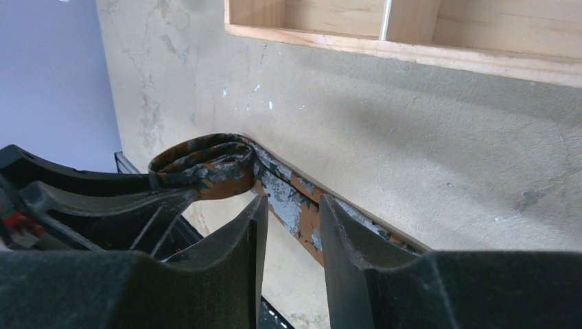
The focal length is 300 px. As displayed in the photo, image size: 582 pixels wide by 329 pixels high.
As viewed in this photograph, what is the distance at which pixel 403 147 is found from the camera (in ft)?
0.581

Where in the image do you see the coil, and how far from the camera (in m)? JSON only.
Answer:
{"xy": [206, 164], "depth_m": 0.251}

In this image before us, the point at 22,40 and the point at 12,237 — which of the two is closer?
the point at 12,237

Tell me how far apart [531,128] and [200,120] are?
0.311 meters

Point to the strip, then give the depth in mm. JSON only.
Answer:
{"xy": [296, 205], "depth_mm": 247}

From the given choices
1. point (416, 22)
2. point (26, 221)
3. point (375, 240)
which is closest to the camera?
point (375, 240)

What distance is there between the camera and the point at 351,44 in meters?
0.128

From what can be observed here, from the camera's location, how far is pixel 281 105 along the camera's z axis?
0.797 ft

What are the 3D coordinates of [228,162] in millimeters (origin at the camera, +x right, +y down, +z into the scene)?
(-59, -7, 261)

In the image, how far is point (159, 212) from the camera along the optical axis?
0.231 m

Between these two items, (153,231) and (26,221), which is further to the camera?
(153,231)

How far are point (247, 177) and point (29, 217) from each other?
0.500ft

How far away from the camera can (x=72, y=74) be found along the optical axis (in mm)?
545

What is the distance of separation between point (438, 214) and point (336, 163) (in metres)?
0.076

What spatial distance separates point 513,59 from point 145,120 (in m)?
0.504

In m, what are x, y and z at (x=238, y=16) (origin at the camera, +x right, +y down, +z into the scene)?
(-0.037, -0.097, 0.186)

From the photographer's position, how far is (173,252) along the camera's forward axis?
1.571ft

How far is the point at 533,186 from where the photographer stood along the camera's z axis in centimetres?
13.6

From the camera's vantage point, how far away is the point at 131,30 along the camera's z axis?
1.413ft
